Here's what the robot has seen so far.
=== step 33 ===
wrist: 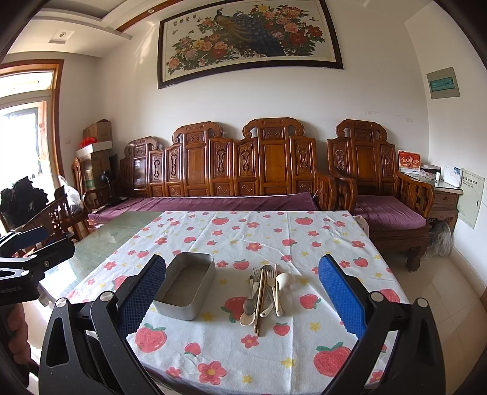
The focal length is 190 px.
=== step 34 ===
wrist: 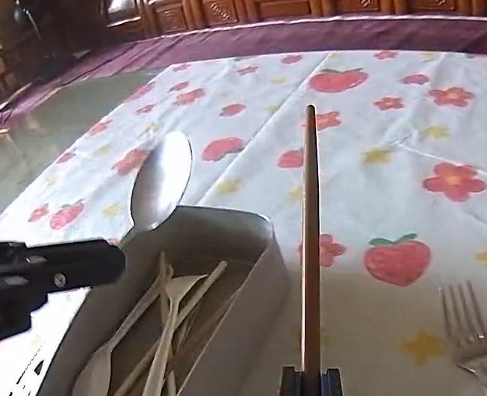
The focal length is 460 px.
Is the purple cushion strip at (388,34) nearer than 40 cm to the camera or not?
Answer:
No
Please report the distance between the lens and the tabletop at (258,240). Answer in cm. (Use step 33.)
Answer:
Around 68.7 cm
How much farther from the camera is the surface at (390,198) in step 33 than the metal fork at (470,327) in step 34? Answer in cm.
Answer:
91.7 cm
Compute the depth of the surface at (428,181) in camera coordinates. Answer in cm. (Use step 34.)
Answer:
Around 38.0 cm
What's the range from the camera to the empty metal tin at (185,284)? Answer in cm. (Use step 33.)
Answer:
Around 47.8 cm
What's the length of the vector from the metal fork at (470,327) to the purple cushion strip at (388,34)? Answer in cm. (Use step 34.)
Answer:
Around 92.8 cm
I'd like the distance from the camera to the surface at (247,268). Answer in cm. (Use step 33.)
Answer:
Around 53.6 cm
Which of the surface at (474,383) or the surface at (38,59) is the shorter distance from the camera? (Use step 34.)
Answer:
The surface at (474,383)
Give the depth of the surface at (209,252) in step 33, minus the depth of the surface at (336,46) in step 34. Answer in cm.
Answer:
-40.1 cm
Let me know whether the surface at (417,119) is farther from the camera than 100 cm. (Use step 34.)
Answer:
No
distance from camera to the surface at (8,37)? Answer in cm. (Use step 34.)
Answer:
Around 170.6 cm
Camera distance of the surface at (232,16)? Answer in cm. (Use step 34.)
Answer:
Around 148.0 cm
